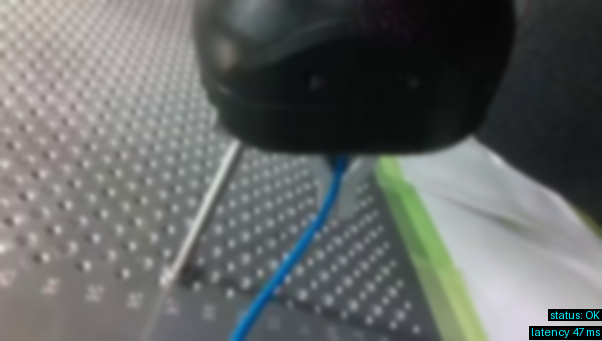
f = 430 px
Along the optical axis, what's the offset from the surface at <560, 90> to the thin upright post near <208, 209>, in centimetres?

-48.9

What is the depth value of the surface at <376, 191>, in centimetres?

43.5

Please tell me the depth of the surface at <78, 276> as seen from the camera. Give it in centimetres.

22.4

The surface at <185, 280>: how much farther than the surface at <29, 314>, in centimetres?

5.1

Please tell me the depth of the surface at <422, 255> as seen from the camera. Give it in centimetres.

38.4

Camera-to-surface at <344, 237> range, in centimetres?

35.1

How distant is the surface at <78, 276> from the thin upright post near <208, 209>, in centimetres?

7.4

